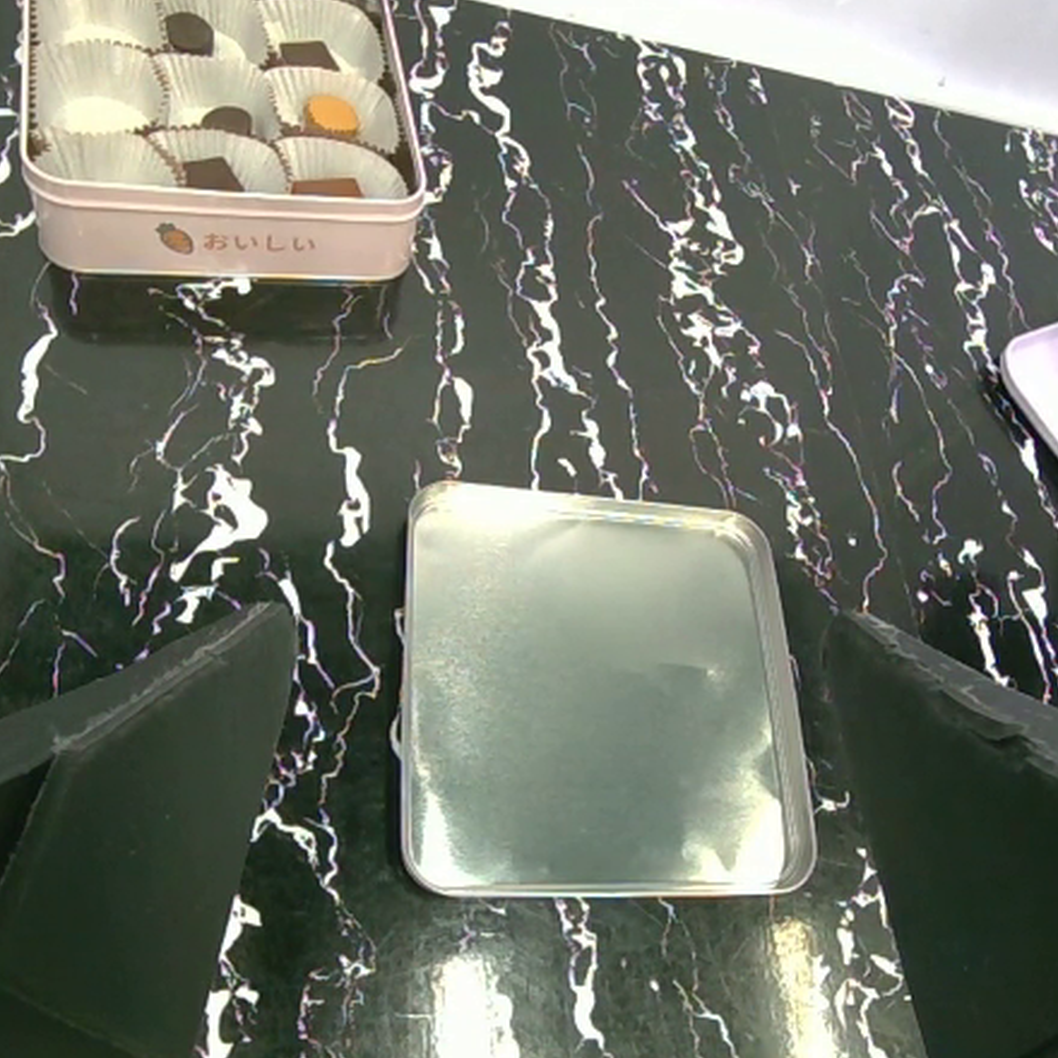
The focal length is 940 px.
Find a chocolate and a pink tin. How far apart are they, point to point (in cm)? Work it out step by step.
Chocolate: at (191, 34), depth ~ 51.4 cm
Pink tin: at (99, 227), depth ~ 42.6 cm
Gap across the image ~ 13.4 cm
Depth gap = 51.4 - 42.6 = 8.8 cm
Total distance = sqrt(gap across the image**2 + depth gap**2) = sqrt(13.4**2 + 8.8**2) = 16.0 cm
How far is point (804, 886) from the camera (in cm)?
41.7
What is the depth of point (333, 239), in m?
0.467
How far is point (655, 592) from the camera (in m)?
0.463
